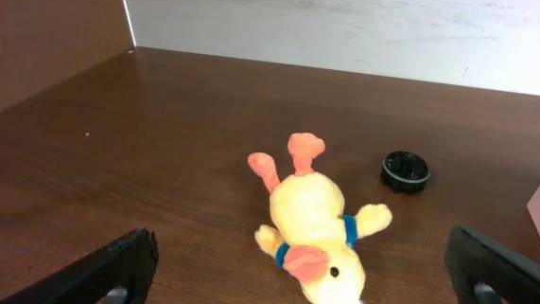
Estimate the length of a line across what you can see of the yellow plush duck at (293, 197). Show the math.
Actual size: about 14.4 cm
Edge pixels: (251, 154), (362, 268)
Size in the image = sqrt((362 - 251)^2 + (268 - 154)^2) = 159 px
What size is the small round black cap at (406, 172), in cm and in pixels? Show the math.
Actual size: about 5.1 cm
Edge pixels: (382, 168), (429, 176)
Size in the image = sqrt((429 - 382)^2 + (176 - 168)^2) = 48 px
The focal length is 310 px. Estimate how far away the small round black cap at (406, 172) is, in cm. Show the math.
Distance from the camera = focal length * actual size / size in the image = 310 * 5.1 / 48 = 32.9 cm
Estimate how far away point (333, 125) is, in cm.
45.8
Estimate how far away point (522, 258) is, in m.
0.07
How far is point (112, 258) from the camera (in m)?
0.07
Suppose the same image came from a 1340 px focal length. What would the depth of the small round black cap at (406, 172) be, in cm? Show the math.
Distance from the camera = focal length * actual size / size in the image = 1340 * 5.1 / 48 = 142.4 cm
